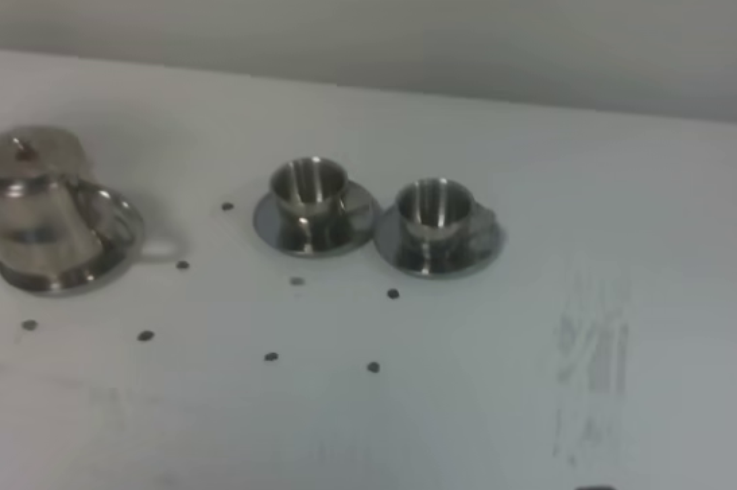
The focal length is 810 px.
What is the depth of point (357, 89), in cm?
77.3
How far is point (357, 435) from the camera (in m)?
0.484
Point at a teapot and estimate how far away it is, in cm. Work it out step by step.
Pixel: (39, 207)
Endpoints: (69, 132), (69, 290)
Apparent size = 290 - 132 = 158 px
Physical size ≈ 10.7 cm
Depth = focal length × physical size / apparent size = 810 × 10.7 / 158 = 54.9 cm
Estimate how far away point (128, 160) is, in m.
0.690
